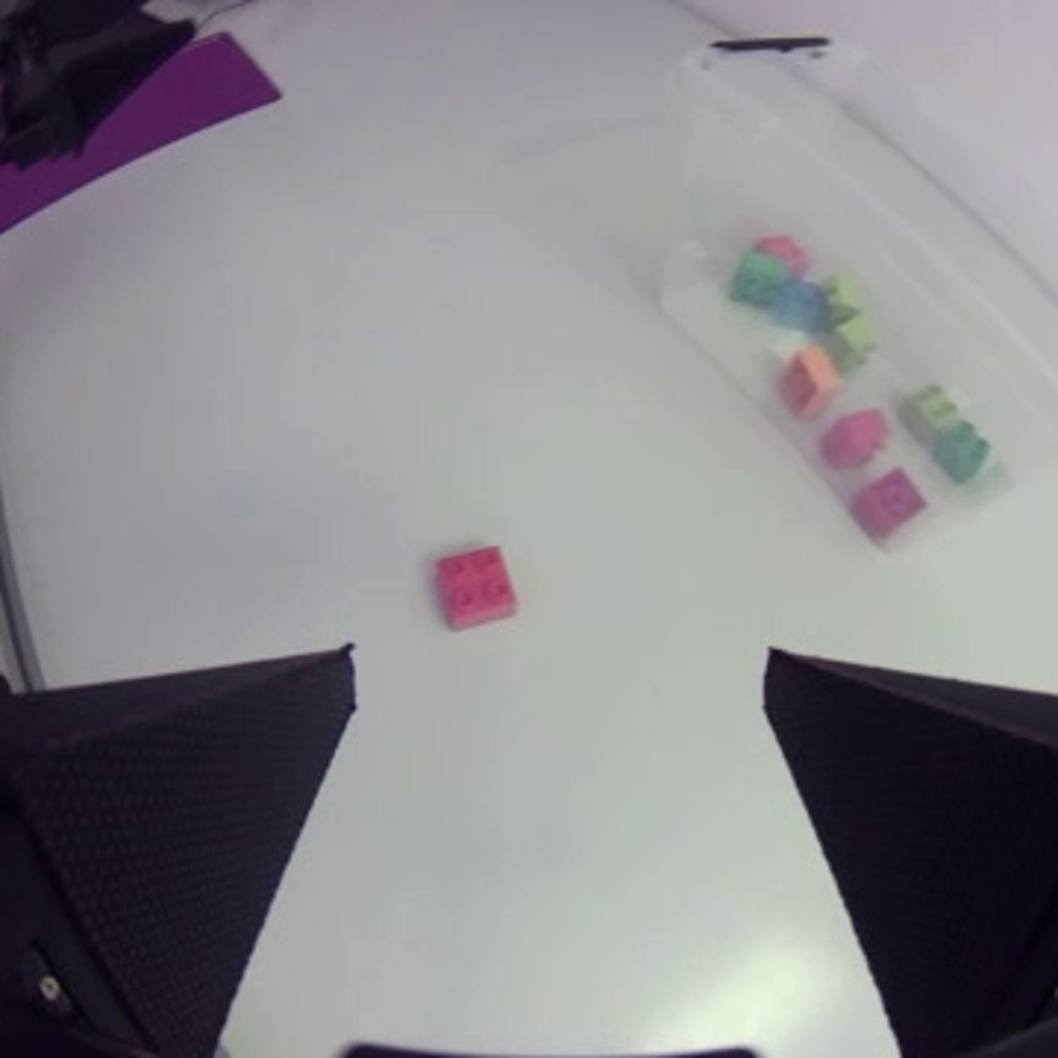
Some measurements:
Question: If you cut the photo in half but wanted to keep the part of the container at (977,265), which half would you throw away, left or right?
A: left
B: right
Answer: A

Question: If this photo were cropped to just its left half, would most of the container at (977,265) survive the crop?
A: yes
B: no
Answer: B

